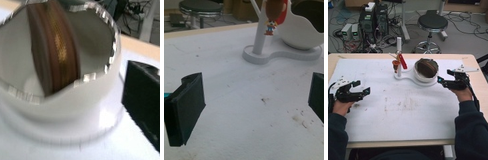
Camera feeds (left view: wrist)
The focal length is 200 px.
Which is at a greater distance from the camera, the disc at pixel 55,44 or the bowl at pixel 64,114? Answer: the bowl
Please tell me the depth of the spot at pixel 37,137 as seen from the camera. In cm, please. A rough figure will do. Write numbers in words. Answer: twenty-one centimetres
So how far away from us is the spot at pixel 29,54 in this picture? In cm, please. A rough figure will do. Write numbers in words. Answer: twenty-five centimetres
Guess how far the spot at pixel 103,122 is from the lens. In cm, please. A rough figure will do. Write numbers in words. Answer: twenty-three centimetres
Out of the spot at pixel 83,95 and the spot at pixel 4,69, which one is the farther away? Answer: the spot at pixel 4,69
